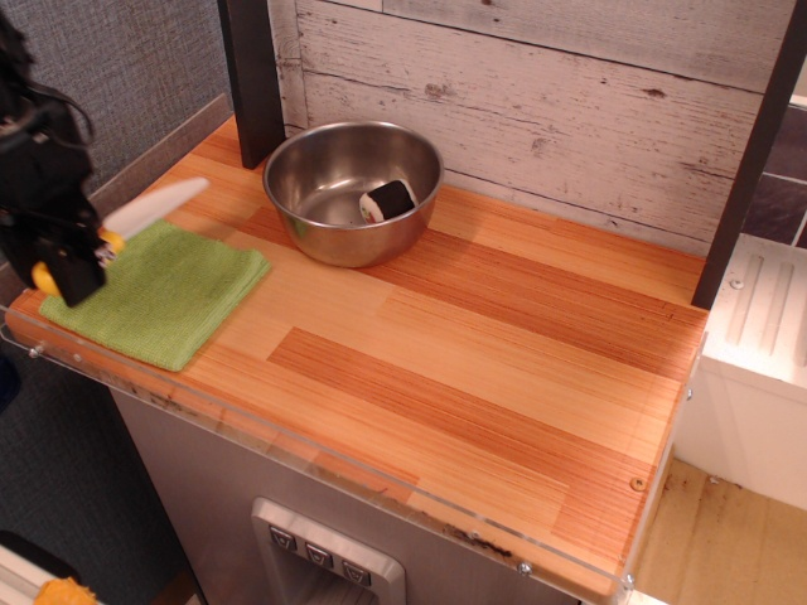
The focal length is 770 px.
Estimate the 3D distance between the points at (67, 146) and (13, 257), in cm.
7.6
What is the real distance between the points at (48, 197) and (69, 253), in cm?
3.1
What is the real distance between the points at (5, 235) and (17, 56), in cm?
10.4
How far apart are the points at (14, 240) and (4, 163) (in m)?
0.067
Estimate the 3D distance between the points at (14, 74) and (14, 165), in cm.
4.4
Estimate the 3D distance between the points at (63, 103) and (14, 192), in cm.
5.1
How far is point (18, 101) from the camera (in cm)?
37.7
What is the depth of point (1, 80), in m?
0.357
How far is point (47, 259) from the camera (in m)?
0.403
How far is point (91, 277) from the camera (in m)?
0.432
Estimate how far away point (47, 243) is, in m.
0.393
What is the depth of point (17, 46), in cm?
36.6
